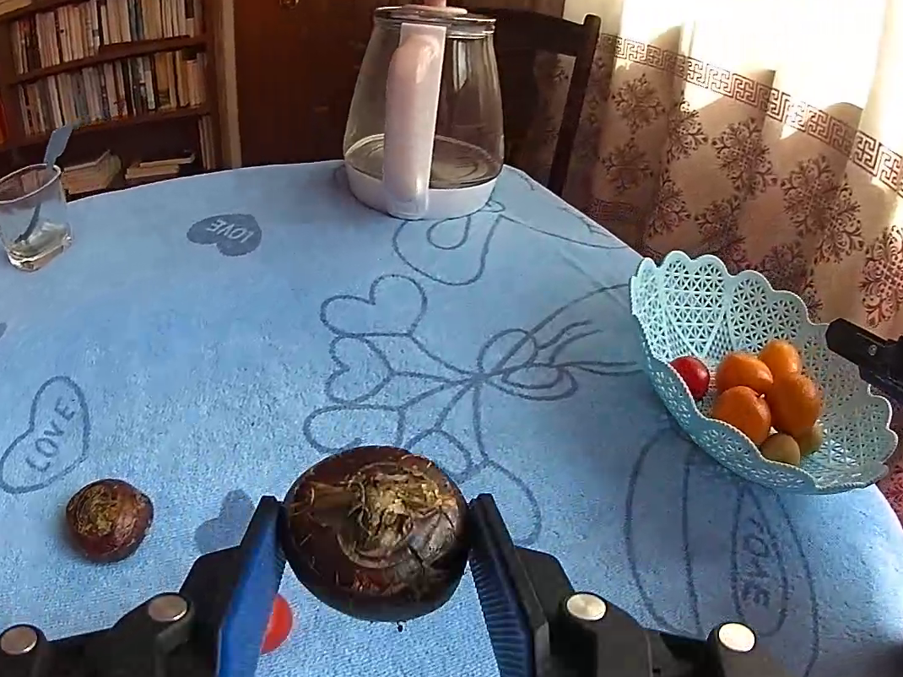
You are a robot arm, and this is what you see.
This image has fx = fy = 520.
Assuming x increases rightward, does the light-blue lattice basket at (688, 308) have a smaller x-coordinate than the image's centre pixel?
No
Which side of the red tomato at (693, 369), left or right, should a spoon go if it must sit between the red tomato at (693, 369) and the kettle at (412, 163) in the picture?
Left
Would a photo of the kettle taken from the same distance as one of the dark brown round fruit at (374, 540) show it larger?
Yes
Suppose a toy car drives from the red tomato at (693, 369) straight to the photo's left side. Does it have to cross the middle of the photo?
Yes
